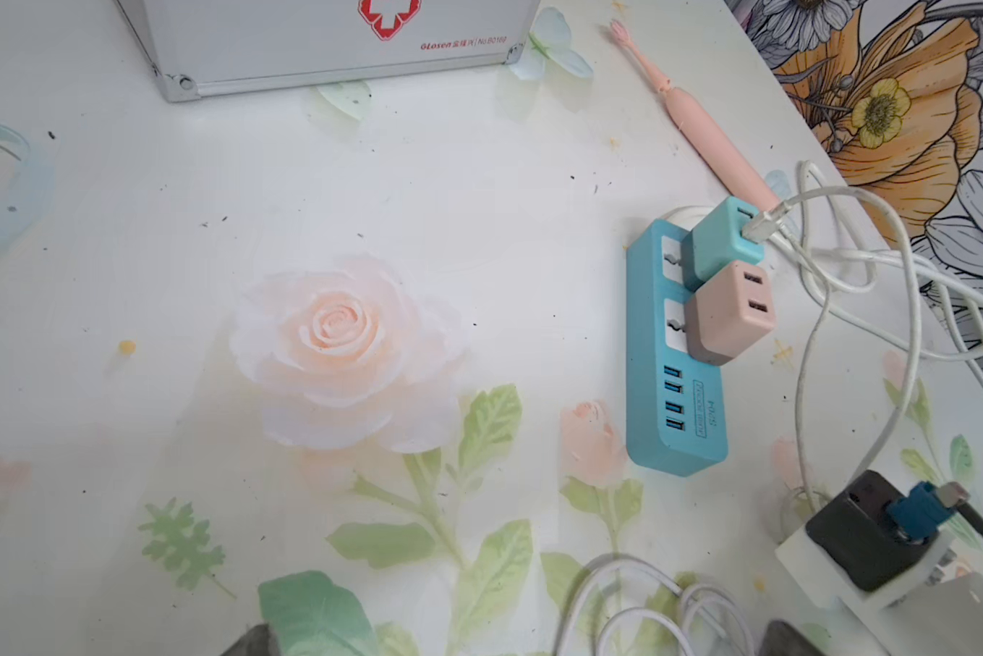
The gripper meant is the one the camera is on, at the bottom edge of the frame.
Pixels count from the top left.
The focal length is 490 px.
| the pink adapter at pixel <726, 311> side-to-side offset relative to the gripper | Right by 115 millimetres. |
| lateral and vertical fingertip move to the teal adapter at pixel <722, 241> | Right by 121 millimetres / up by 23 millimetres. |
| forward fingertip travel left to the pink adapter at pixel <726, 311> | 203 millimetres. |
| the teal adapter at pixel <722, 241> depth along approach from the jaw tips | 239 millimetres. |
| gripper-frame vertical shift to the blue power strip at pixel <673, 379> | Down by 45 millimetres. |
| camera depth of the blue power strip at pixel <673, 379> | 293 millimetres. |
